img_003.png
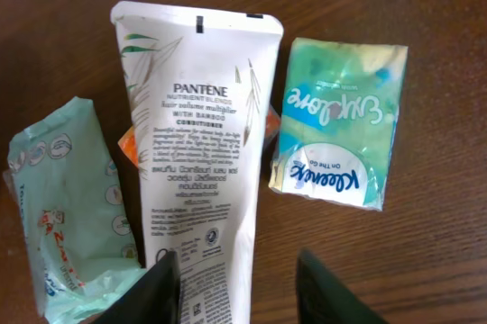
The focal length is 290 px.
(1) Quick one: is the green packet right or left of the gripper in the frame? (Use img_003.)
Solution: Left.
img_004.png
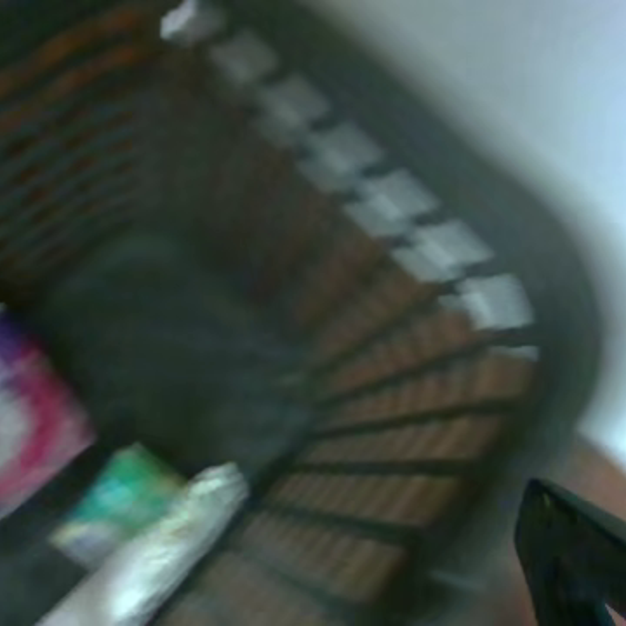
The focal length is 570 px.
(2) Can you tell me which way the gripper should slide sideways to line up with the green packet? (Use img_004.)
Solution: Left.
